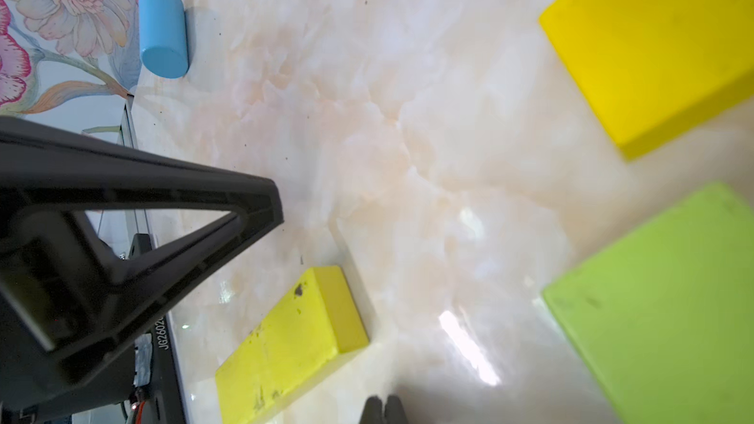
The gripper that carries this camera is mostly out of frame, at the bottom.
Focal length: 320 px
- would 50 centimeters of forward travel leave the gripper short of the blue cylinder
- nope
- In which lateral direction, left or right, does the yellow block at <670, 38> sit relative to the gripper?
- right
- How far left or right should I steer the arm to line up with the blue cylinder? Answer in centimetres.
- 16.8 centimeters left
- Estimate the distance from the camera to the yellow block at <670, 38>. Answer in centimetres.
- 4.8 centimeters
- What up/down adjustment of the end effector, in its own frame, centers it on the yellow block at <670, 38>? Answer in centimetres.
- 9.1 centimeters up
